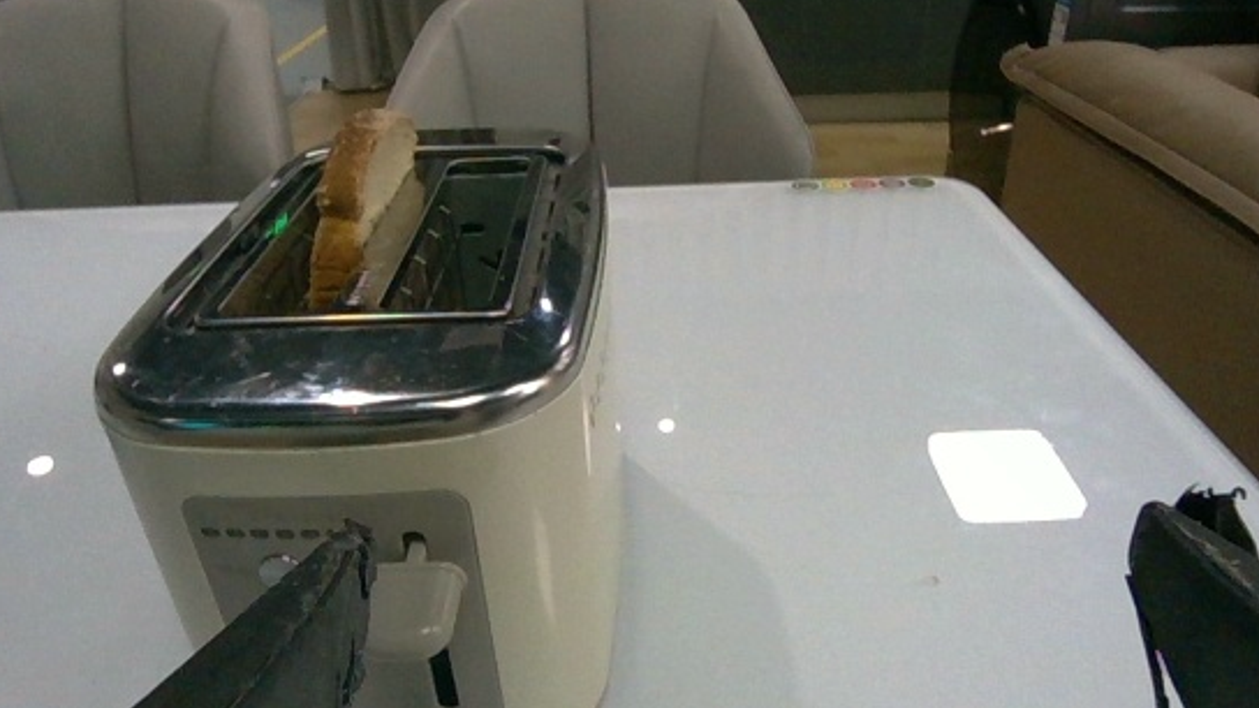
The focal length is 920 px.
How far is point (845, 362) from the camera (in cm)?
61.9
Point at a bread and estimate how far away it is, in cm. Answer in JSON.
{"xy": [359, 195], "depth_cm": 33.4}
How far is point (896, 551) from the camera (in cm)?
46.6
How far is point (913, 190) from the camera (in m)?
0.86
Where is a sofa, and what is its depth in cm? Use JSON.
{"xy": [1193, 177], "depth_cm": 126.4}
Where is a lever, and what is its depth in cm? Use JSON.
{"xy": [420, 598], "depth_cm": 25.7}
